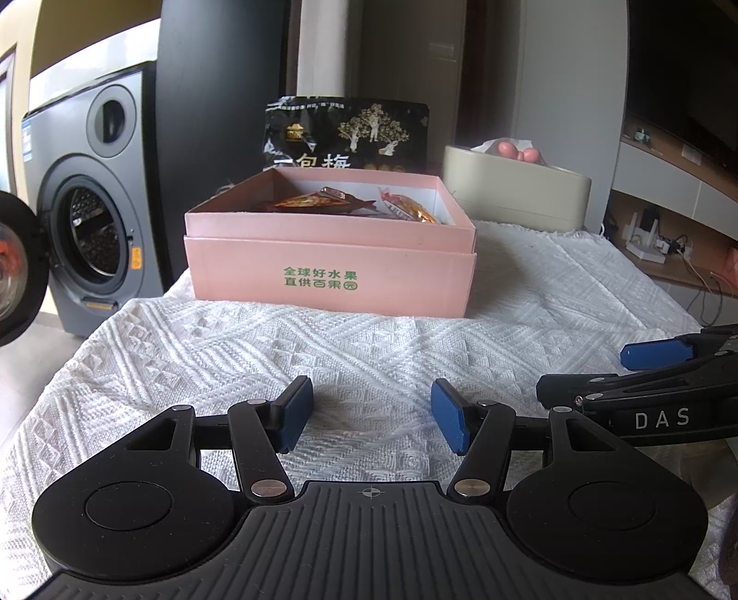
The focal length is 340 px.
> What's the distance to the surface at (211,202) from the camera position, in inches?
~9.3in.
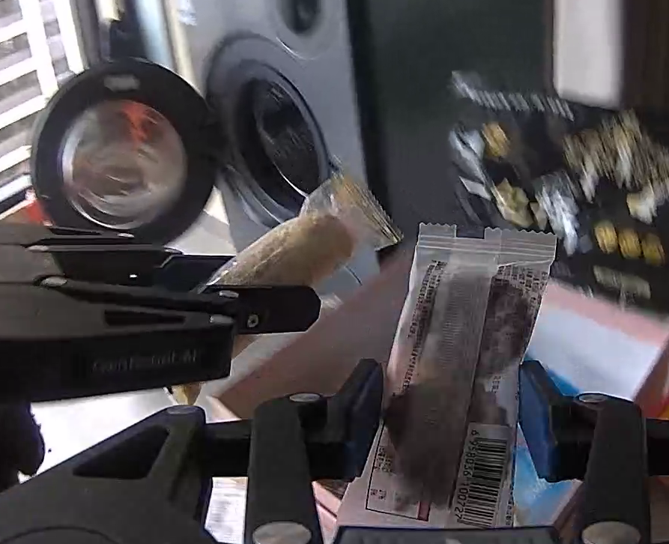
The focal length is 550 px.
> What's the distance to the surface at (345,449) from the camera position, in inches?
~3.6in.
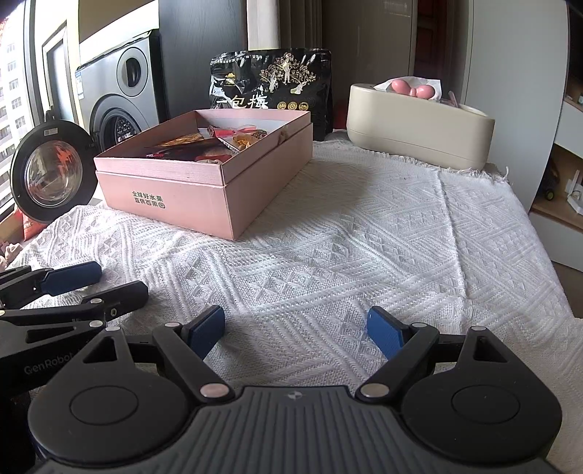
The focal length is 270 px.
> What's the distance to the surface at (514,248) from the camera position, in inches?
~7.5in.
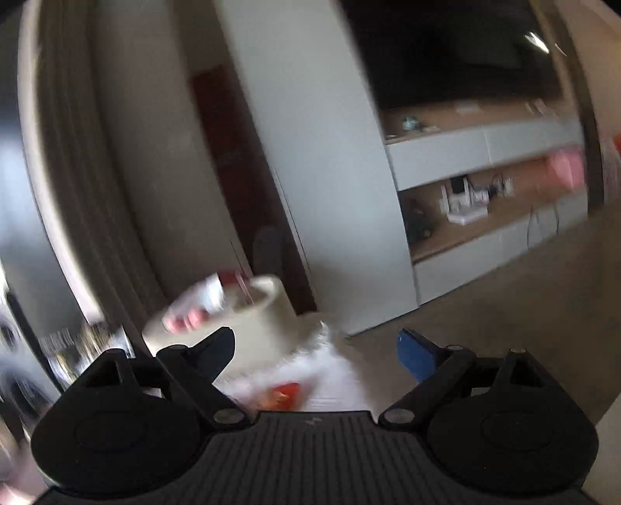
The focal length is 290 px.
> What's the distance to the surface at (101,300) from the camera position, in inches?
~20.4in.
